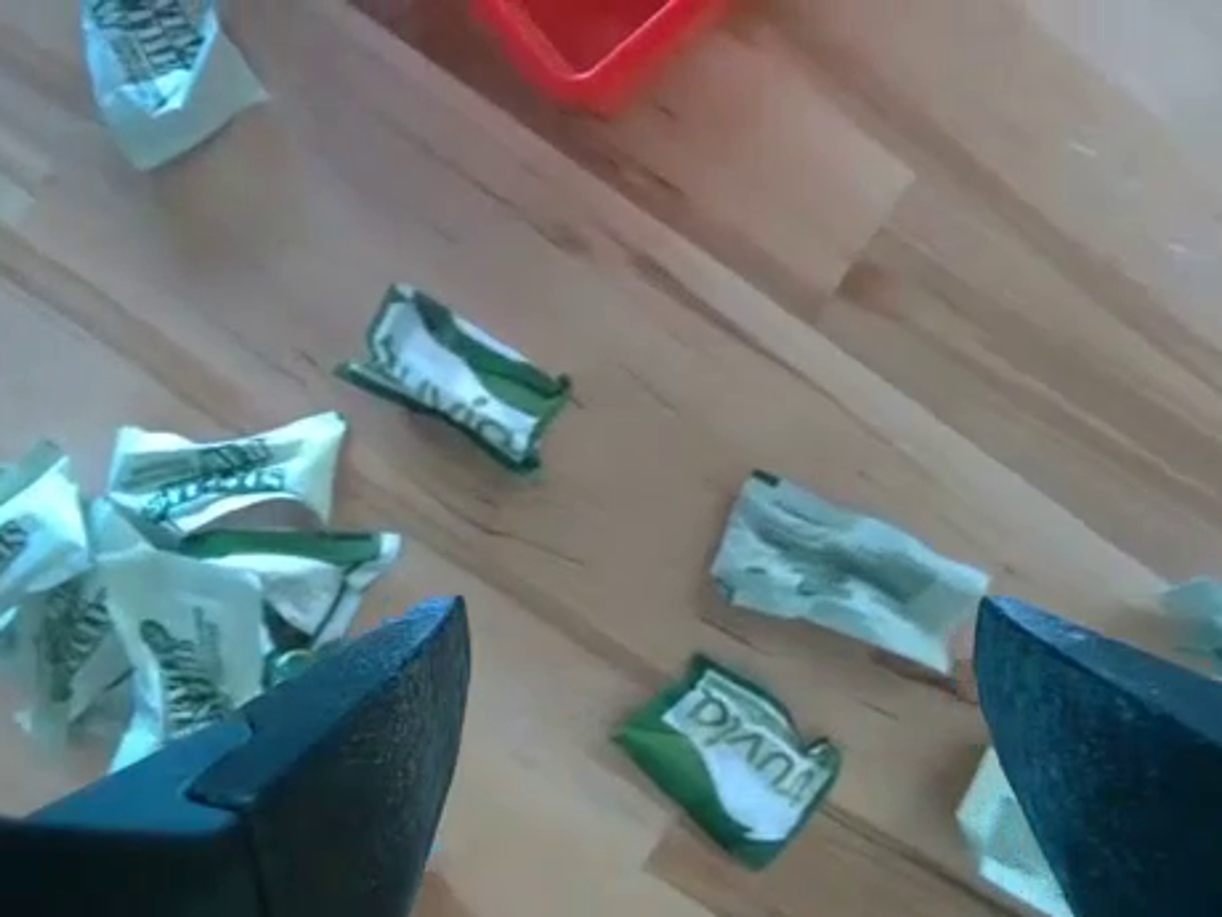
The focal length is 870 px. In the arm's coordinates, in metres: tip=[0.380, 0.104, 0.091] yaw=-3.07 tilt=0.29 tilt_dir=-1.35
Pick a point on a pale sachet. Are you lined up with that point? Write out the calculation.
Pale sachet: at (824, 567)
Going straight down, the gripper lands at: (712, 529)
Error right in the image ≈ 0.026 m
Error up in the image ≈ -0.009 m
Image right, in the arm's axes = (cos(yaw), sin(yaw)) = (cos(-3.07), sin(-3.07)) = (-0.997, -0.072)
Image up, in the arm's axes = (-sin(yaw), cos(yaw)) = (0.072, -0.997)
Move = error right × image right + error up × image up = 0.026 × (-0.997, -0.072) + (-0.009) × (0.072, -0.997) = (-0.027, 0.007) m
Target = tip + move = (0.380, 0.104) + (-0.027, 0.007) = (0.353, 0.111) m
Distance to move = √((-0.027)² + 0.007²) = 0.028 m
Lined up (within 0.02 m)? 0.028 ≥ 0.02, so no
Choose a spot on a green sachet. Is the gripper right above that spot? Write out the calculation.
Green sachet: at (710, 740)
Going straight down, the gripper lands at: (712, 529)
Error right in the image ≈ -0.001 m
Error up in the image ≈ -0.050 m
Image right, in the arm's axes = (cos(yaw), sin(yaw)) = (cos(-3.07), sin(-3.07)) = (-0.997, -0.072)
Image up, in the arm's axes = (-sin(yaw), cos(yaw)) = (0.072, -0.997)
Move = error right × image right + error up × image up = -0.001 × (-0.997, -0.072) + (-0.050) × (0.072, -0.997) = (-0.003, 0.050) m
Target = tip + move = (0.380, 0.104) + (-0.003, 0.050) = (0.377, 0.154) m
Distance to move = √((-0.003)² + 0.050²) = 0.050 m
Lined up (within 0.02 m)? 0.050 ≥ 0.02, so no
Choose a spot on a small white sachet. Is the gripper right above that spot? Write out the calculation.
Small white sachet: at (187, 482)
Going straight down, the gripper lands at: (712, 529)
Error right in the image ≈ -0.118 m
Error up in the image ≈ 0.012 m
Image right, in the arm's axes = (cos(yaw), sin(yaw)) = (cos(-3.07), sin(-3.07)) = (-0.997, -0.072)
Image up, in the arm's axes = (-sin(yaw), cos(yaw)) = (0.072, -0.997)
Move = error right × image right + error up × image up = -0.118 × (-0.997, -0.072) + 0.012 × (0.072, -0.997) = (0.119, -0.003) m
Target = tip + move = (0.380, 0.104) + (0.119, -0.003) = (0.499, 0.101) m
Distance to move = √(0.119² + (-0.003)²) = 0.119 m
Lined up (within 0.02 m)? 0.119 ≥ 0.02, so no
